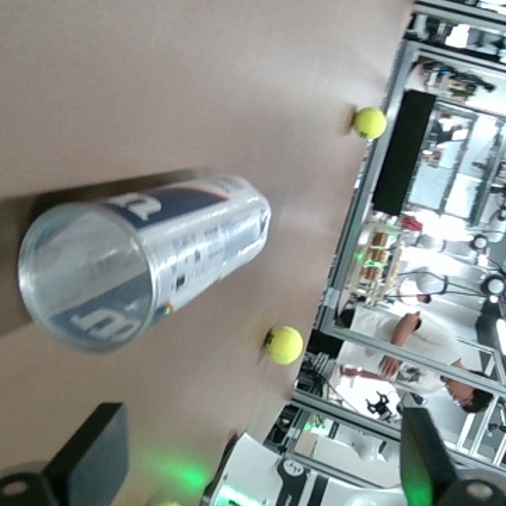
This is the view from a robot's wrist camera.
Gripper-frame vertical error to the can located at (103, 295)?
2.4 centimeters up
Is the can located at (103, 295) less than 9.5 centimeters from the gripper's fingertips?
No
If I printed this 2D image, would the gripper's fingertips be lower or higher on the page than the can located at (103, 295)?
Lower
